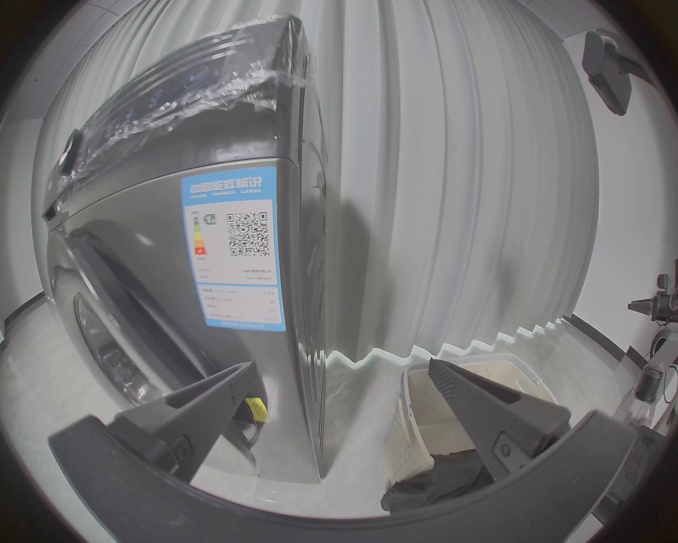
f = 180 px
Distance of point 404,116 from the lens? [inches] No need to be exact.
22 inches
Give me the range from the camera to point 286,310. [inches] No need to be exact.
5 inches
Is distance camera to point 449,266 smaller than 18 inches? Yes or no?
no
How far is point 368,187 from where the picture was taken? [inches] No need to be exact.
23 inches
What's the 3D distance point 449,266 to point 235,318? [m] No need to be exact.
0.81 meters
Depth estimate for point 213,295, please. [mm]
116 millimeters
